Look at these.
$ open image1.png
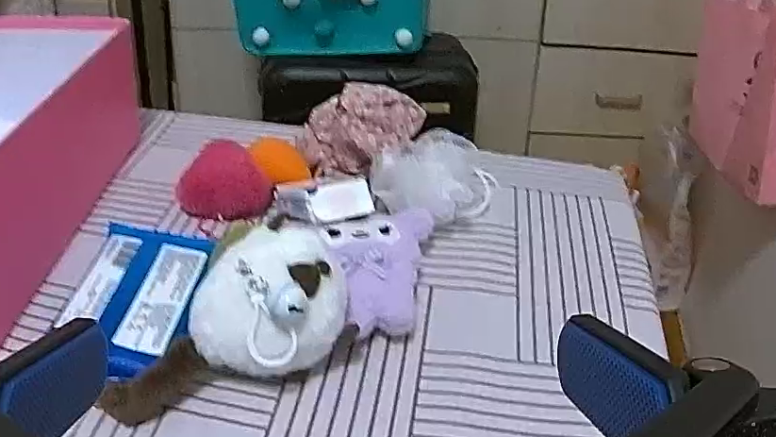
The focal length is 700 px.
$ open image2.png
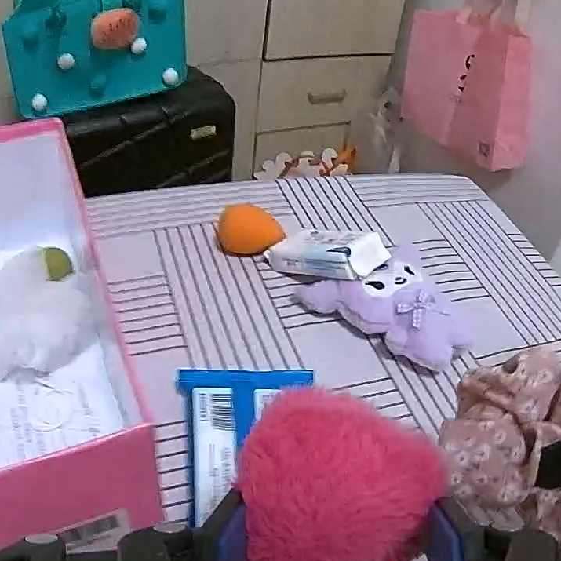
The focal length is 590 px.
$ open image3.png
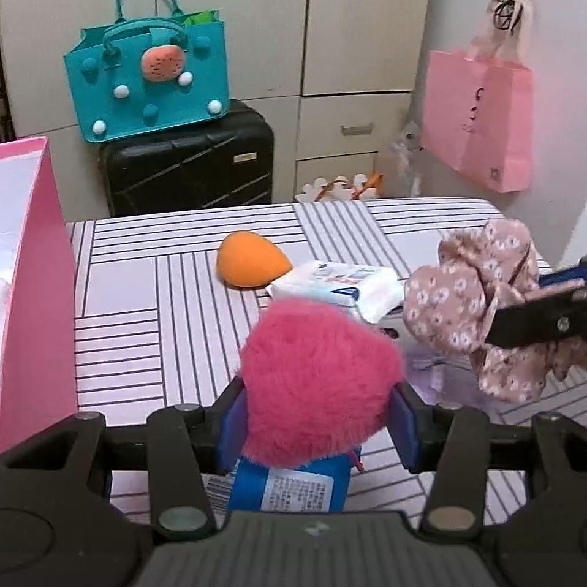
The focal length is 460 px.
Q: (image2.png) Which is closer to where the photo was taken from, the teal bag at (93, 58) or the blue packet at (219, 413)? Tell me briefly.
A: That's the blue packet.
